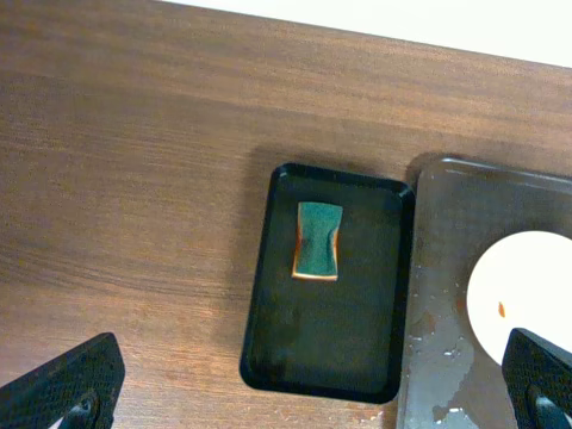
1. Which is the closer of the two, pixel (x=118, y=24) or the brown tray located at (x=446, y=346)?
The brown tray located at (x=446, y=346).
